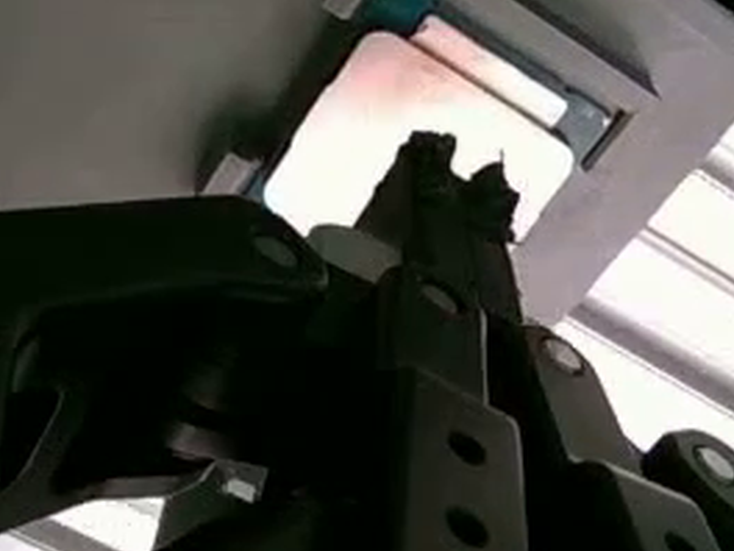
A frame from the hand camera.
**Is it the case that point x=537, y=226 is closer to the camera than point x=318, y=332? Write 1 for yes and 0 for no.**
0

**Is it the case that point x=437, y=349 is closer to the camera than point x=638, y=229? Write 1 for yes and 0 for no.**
1

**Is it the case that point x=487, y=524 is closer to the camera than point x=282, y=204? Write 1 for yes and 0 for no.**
1

